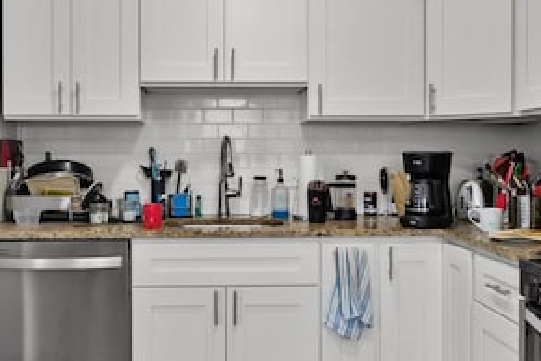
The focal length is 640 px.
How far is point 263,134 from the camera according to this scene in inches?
133

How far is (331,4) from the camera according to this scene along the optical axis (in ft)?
9.99

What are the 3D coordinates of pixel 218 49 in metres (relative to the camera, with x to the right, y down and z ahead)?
(-0.25, -0.63, 3.02)

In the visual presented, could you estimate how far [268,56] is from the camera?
3.05m

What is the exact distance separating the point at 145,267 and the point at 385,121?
1482 millimetres

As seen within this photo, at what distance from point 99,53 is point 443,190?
1.71 m

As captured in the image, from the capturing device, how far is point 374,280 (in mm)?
2782

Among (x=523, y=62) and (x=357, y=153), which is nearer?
(x=523, y=62)

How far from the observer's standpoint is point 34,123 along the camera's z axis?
10.6 feet

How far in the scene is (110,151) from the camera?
3.29 metres

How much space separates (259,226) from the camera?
301 cm

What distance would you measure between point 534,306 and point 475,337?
0.70 meters

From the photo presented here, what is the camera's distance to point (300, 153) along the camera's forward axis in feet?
11.1

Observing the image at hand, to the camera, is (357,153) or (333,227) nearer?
(333,227)

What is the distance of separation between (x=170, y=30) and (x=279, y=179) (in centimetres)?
95

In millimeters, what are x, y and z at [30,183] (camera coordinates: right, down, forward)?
(-1154, 12, 3000)

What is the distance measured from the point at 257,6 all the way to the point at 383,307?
1.50 m

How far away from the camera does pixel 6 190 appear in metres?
3.01

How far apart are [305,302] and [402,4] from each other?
1.48m

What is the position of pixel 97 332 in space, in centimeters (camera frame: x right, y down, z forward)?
(-73, 64, 267)

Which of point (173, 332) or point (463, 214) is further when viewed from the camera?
point (463, 214)
